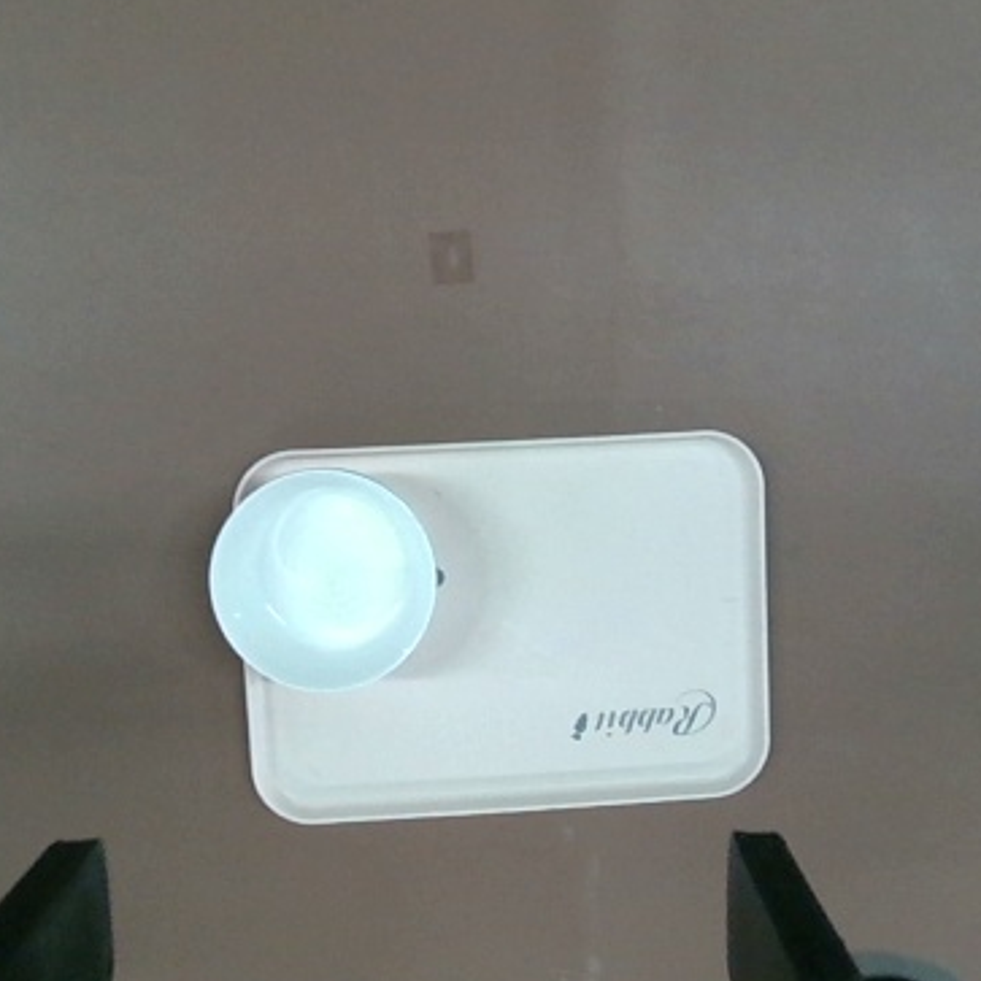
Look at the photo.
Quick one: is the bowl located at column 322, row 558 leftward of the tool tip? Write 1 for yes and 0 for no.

1

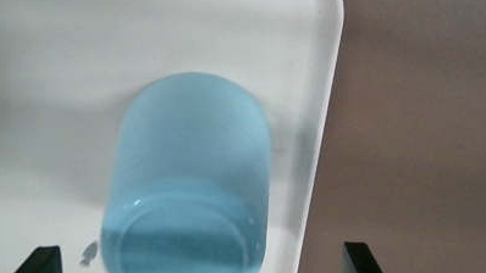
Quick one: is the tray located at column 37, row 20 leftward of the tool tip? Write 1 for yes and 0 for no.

1

